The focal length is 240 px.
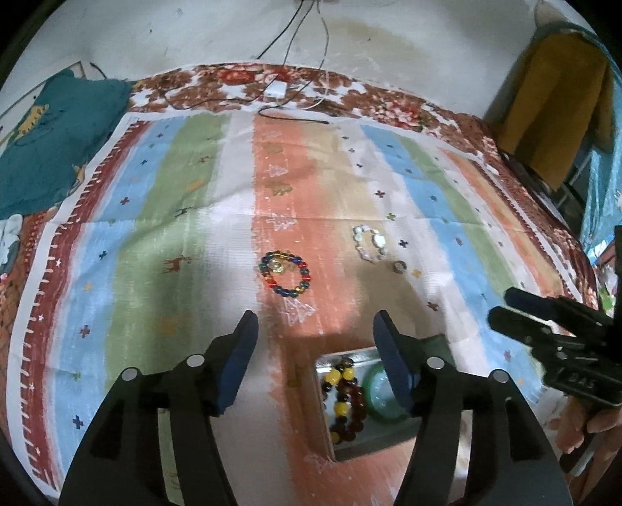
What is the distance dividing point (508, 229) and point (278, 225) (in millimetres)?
649

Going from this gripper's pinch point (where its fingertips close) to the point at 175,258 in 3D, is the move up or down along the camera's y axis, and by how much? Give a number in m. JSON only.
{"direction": "up", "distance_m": 0.033}

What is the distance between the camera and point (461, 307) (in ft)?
1.04

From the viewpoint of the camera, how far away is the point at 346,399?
0.695ft

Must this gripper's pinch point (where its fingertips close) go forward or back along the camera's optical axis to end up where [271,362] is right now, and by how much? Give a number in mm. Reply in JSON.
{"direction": "forward", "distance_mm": 92}

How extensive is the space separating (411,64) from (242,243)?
1087 mm

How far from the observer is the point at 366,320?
0.28m

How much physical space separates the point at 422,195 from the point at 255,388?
0.47m

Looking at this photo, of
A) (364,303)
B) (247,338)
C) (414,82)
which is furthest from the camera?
(414,82)

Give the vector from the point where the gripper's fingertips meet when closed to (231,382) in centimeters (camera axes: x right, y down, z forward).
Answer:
(-3.0, 1.0, -5.7)

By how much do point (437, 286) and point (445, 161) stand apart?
1.780 ft

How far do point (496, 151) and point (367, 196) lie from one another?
1.03 m

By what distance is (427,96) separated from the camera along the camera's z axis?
2.922 feet

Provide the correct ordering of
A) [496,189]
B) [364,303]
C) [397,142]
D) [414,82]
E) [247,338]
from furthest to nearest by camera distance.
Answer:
[414,82] > [496,189] > [397,142] > [364,303] > [247,338]

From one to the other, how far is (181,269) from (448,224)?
1.569 feet

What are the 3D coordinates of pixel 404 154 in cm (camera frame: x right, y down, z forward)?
(25.1, -28.7, 59.5)

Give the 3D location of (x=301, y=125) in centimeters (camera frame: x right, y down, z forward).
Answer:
(-3.5, -33.7, 54.7)

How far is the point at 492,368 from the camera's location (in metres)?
0.26

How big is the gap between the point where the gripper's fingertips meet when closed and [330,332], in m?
0.14

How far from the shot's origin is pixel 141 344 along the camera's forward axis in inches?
7.61

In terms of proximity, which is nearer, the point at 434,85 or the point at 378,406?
the point at 378,406

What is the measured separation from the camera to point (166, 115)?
0.49m

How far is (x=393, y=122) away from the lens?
0.74 metres

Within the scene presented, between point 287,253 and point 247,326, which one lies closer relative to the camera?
point 247,326

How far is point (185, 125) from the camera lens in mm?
463

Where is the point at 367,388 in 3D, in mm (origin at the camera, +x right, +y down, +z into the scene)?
(57, 141, 225)

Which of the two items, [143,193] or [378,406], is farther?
[143,193]
